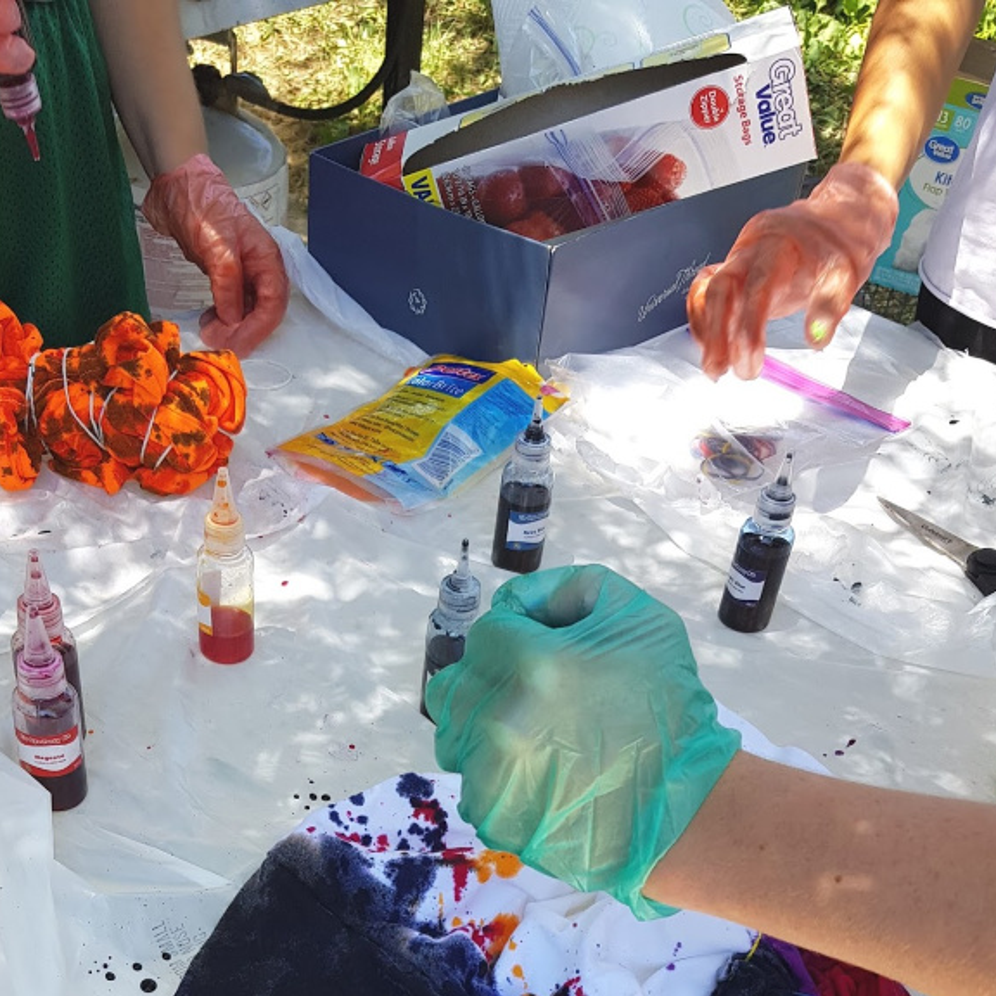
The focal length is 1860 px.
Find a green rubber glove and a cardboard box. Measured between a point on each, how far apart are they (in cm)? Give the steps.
Green rubber glove: at (580, 730), depth ≈ 78.3 cm
Cardboard box: at (514, 268), depth ≈ 115.8 cm
Gap across the image ≈ 26.6 cm
Depth gap = 115.8 - 78.3 = 37.5 cm
Total distance = √(gap across the image² + depth gap²) = √(26.6² + 37.5²) = 46.0 cm
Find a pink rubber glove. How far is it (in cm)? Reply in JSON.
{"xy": [792, 268], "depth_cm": 112.5}
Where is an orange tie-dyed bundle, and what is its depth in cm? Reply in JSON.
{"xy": [101, 405], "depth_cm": 106.5}
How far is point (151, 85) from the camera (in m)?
1.238
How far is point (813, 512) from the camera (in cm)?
111.2
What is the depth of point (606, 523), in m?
1.113
